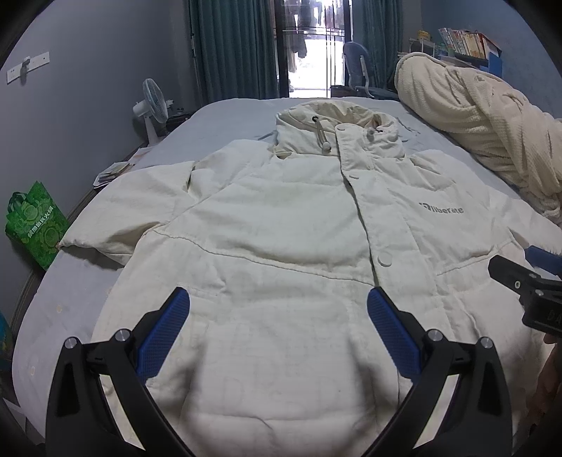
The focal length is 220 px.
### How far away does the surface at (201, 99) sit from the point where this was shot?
It's 201.0 cm away.

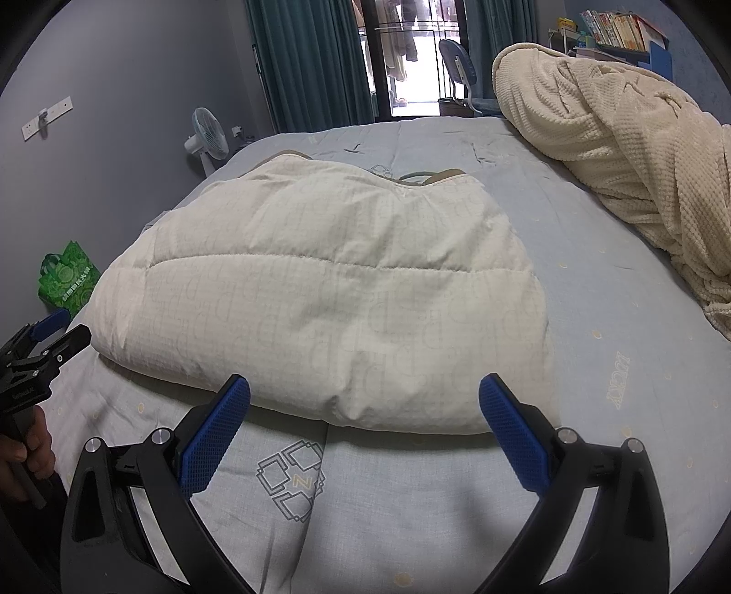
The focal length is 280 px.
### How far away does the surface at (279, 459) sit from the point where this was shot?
It's 19.5 cm away.

